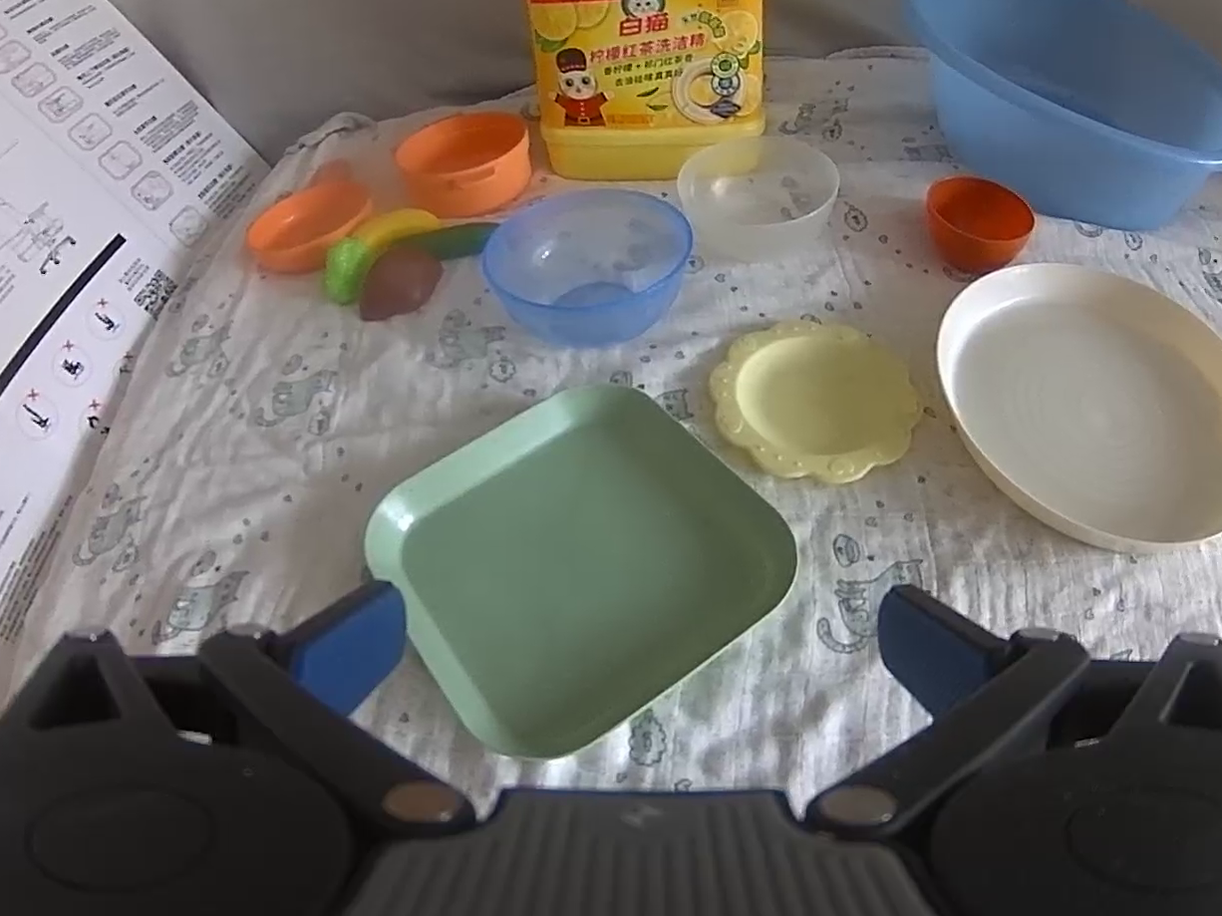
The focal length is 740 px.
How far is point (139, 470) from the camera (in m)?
0.346
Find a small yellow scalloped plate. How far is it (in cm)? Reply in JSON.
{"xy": [816, 400], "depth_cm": 33.6}
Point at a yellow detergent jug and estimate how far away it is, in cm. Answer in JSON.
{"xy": [642, 19], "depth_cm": 39.6}
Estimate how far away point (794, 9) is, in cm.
51.9
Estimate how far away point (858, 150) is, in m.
0.472
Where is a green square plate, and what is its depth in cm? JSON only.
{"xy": [582, 567], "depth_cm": 28.8}
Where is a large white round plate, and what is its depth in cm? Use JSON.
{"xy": [1105, 403], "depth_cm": 32.0}
